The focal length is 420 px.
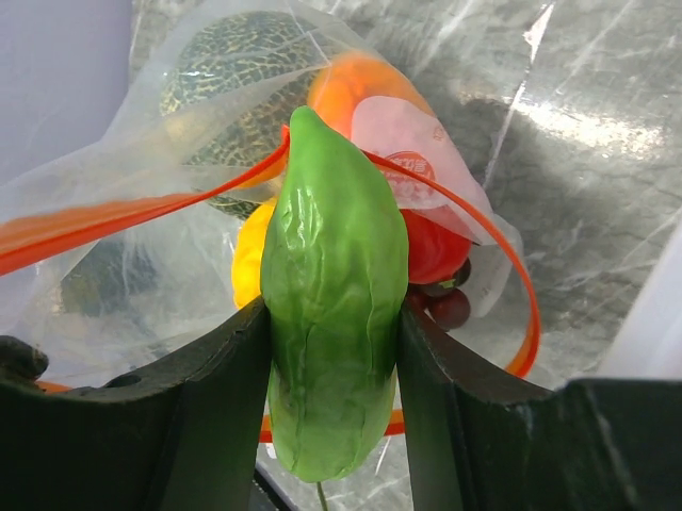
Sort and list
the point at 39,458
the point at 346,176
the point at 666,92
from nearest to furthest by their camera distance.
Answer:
1. the point at 39,458
2. the point at 346,176
3. the point at 666,92

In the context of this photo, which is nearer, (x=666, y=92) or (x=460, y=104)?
(x=666, y=92)

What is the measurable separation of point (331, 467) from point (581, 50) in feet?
0.696

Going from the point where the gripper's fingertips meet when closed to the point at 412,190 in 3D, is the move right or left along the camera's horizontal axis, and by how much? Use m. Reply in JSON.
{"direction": "right", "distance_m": 0.029}

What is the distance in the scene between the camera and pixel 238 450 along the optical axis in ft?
0.323

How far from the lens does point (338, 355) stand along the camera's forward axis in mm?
120

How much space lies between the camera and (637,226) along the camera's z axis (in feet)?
0.620

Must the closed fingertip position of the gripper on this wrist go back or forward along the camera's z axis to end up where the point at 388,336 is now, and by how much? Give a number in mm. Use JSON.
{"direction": "back", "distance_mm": 26}

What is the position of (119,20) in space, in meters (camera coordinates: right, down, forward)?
(-0.294, -0.299, 0.531)

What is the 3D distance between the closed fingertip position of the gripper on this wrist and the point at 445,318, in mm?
76

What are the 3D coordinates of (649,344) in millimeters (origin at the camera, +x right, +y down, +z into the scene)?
(74, 23, 103)

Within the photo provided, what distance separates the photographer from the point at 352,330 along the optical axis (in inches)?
4.62

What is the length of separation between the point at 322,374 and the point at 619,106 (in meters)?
0.179

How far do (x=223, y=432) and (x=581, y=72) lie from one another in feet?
0.704

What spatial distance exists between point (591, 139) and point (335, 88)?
125 mm

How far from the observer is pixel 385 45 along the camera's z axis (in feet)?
0.880

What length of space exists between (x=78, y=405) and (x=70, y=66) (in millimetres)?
625

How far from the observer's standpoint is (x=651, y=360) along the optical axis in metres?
0.103

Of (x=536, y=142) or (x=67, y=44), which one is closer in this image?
(x=536, y=142)

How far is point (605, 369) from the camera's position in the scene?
11.1cm

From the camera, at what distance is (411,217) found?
6.38 inches

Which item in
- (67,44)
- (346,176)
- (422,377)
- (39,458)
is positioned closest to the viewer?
(39,458)

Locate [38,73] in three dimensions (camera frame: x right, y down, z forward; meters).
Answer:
(-0.375, -0.217, 0.500)

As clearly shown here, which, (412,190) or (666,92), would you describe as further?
(666,92)

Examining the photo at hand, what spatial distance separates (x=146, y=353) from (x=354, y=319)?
526 millimetres

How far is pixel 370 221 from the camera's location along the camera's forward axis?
0.366 ft

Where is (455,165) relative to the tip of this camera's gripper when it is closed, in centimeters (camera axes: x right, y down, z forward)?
(4.8, -5.4, 1.9)
